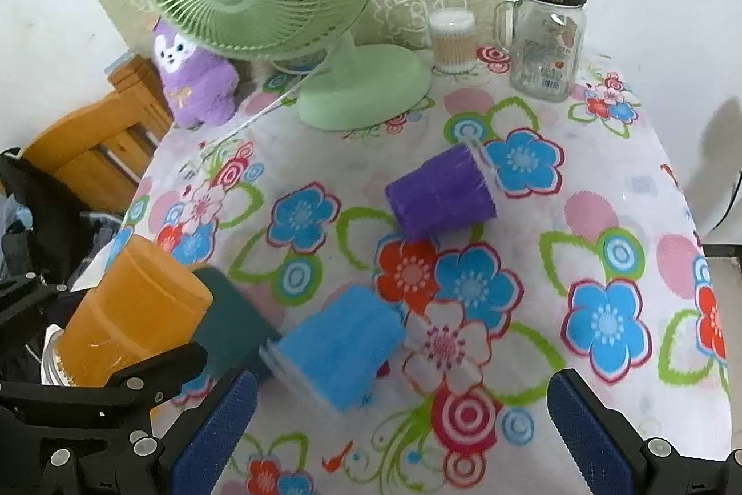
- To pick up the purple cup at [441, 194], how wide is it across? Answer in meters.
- Close to 0.072 m.
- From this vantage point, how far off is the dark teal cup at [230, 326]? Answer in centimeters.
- About 23.7 cm.
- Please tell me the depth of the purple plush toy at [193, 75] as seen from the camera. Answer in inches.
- 14.3 in or so.
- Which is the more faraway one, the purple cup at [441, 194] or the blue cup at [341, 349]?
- The purple cup, by depth.
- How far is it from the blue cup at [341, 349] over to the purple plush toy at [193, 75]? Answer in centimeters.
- My estimate is 43.2 cm.
